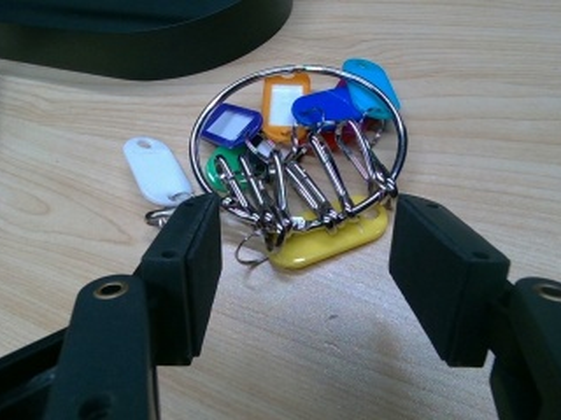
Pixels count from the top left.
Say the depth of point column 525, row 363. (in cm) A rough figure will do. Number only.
6

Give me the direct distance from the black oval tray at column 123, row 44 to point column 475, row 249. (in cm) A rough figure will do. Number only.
20

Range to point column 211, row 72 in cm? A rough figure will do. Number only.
22

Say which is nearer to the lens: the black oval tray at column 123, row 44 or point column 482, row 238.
point column 482, row 238

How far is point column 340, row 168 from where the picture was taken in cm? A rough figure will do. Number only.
16

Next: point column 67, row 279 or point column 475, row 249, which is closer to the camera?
point column 475, row 249

